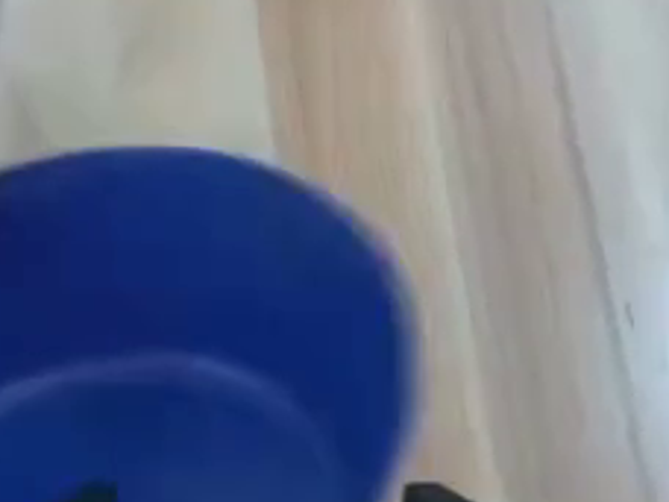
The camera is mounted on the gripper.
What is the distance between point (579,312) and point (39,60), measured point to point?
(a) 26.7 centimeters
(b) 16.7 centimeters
(b)
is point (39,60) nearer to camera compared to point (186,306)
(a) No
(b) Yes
(a)
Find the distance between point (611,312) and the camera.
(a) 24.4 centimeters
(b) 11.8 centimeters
(a)
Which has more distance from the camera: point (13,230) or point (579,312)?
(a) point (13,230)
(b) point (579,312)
(b)
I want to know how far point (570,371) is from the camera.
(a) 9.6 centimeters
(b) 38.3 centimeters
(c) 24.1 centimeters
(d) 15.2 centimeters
(c)
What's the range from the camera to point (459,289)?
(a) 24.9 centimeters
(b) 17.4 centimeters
(a)
